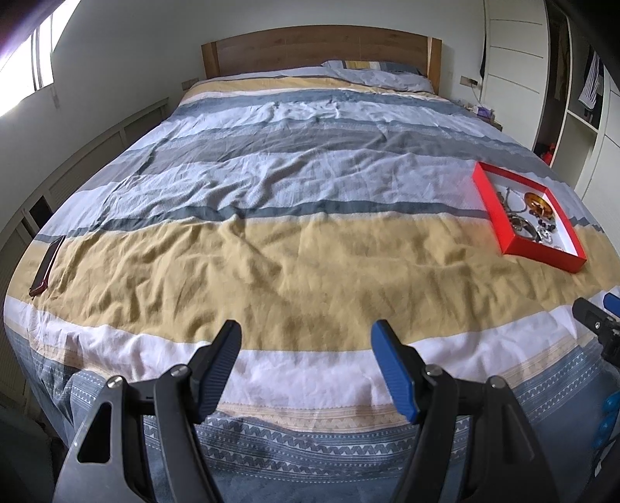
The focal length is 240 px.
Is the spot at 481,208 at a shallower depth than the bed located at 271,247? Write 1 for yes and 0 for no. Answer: 0
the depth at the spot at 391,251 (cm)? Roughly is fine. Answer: 24 cm
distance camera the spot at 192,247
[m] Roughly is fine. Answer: 0.26 m
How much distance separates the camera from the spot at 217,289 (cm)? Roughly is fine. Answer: 22 cm
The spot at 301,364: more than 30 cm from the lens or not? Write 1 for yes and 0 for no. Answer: 0
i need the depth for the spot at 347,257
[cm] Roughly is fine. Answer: 24 cm
